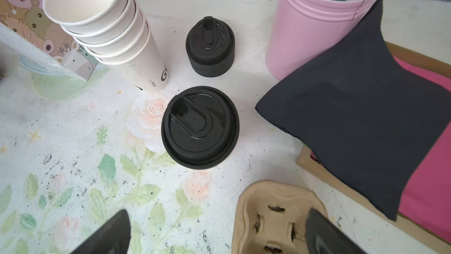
forward reach from the gripper tips to the black lid seen at x=199, y=122: 10 centimeters.
the black lid seen at x=199, y=122 left or right of hand: Left.
